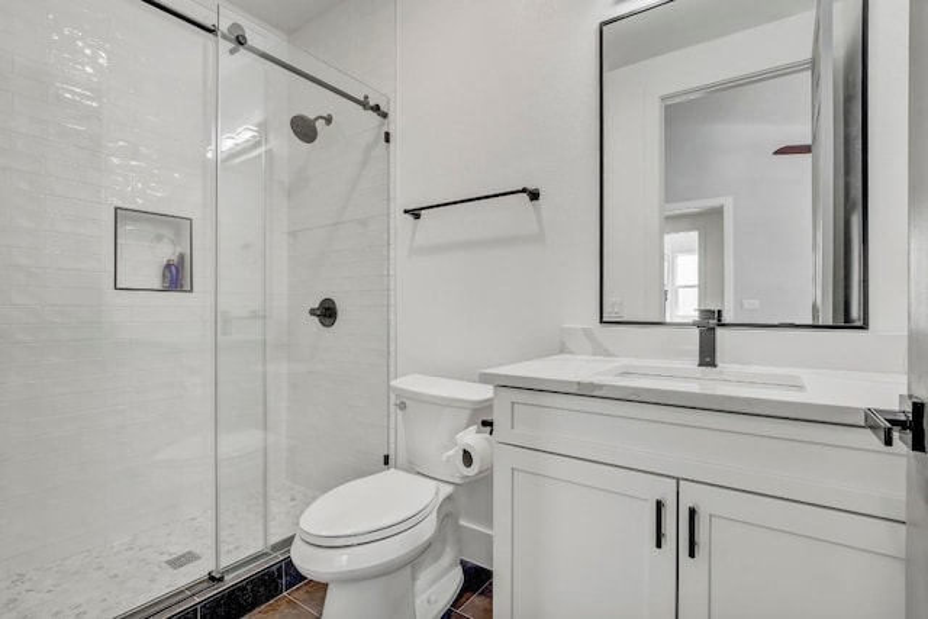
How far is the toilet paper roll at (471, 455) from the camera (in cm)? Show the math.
Edge pixels: (472, 427), (472, 477)
True size ~ 15.3 cm
Size in the image = 477 - 427 = 50 px
Focal length ~ 470 px
Distance = focal length * true size / size in the image = 470 * 15.3 / 50 = 143.8 cm
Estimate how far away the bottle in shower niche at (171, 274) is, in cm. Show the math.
Edge pixels: (170, 258), (170, 290)
True size ~ 14.8 cm
Size in the image = 290 - 258 = 32 px
Distance = focal length * true size / size in the image = 470 * 14.8 / 32 = 217.4 cm
